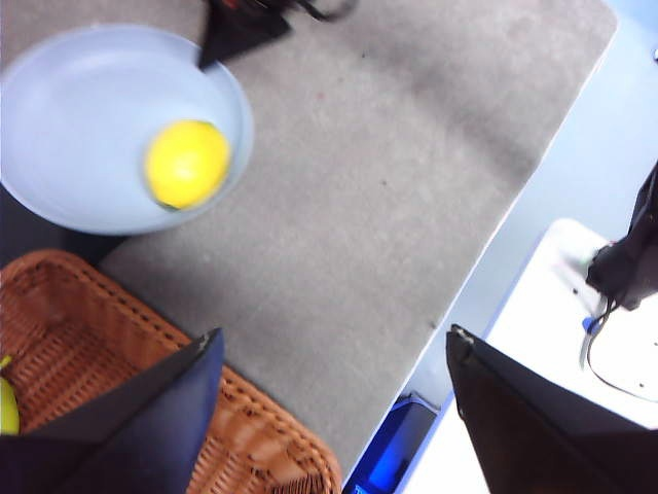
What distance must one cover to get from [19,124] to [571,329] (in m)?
0.568

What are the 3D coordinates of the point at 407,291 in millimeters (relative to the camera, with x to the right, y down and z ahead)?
(70, 43, 457)

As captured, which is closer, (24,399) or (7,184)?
(24,399)

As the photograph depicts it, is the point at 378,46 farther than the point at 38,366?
Yes

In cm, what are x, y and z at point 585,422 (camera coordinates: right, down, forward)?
(4.3, 3.0, 8.1)

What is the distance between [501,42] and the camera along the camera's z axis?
0.636 metres

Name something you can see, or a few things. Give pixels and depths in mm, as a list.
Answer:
- plate (83, 114): 468 mm
- wicker basket (94, 351): 380 mm
- lemon (186, 164): 418 mm

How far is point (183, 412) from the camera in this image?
0.103 m

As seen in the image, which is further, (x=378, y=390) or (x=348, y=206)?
(x=348, y=206)

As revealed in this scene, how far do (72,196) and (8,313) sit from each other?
0.405 ft

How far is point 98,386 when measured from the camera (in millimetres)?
369

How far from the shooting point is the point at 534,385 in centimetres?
9.5

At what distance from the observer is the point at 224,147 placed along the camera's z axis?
44.4 cm

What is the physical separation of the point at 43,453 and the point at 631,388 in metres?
0.522

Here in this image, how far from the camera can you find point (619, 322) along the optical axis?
482mm

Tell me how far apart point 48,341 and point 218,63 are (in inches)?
11.88

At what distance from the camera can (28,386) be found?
36.2 cm

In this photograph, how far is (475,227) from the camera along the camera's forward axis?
50.1 centimetres
